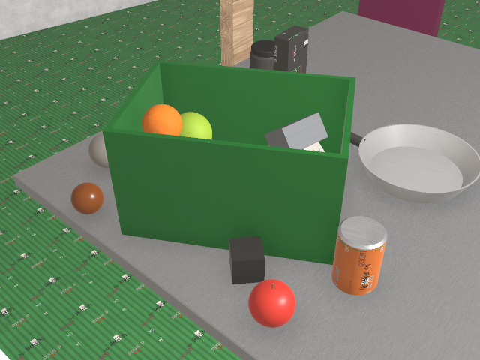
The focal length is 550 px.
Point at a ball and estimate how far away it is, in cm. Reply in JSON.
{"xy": [87, 198], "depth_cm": 99.7}
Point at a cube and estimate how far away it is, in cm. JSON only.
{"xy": [247, 259], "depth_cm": 86.6}
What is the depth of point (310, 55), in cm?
158.4
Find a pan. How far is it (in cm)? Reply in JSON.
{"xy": [418, 162], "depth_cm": 115.5}
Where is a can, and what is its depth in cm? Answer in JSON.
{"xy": [358, 255], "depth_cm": 81.8}
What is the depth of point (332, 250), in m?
0.910
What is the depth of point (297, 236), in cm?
90.7
